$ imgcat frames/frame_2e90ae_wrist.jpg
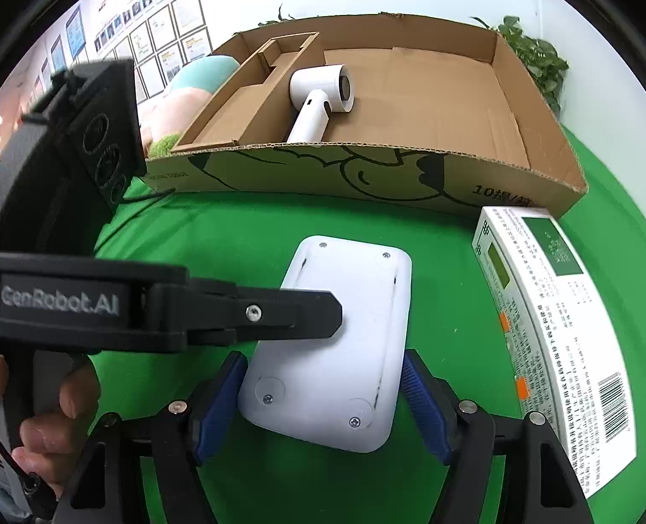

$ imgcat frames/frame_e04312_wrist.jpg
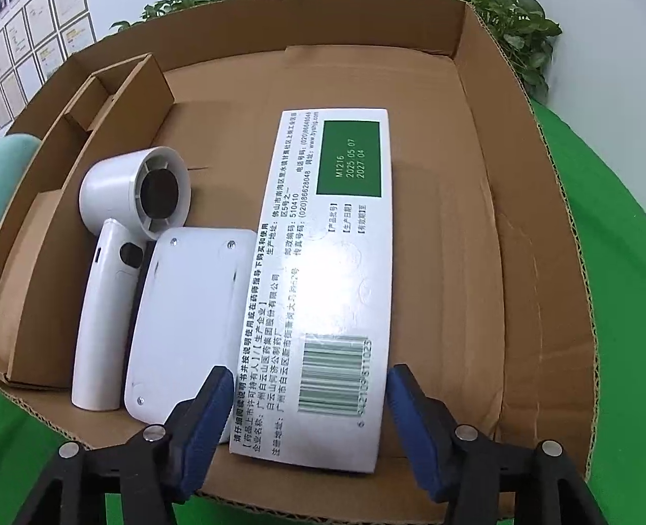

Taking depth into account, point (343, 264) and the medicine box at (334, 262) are 0.005 metres apart.
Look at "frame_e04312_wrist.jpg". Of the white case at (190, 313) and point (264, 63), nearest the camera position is the white case at (190, 313).
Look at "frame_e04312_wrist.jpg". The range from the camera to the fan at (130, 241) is 0.166 metres.
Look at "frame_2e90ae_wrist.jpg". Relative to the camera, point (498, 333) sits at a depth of 0.118 metres.
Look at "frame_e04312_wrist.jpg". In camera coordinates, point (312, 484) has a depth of 0.108 metres.
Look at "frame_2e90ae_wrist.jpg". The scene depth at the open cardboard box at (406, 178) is 0.156 metres.
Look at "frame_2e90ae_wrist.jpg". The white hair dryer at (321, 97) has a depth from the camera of 0.216 metres.
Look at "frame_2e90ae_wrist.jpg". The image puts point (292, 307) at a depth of 0.084 metres.
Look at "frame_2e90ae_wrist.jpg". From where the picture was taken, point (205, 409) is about 0.067 metres away.
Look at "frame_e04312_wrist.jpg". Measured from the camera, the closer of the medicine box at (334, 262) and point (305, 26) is the medicine box at (334, 262).
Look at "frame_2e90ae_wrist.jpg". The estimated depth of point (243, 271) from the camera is 0.172 metres.
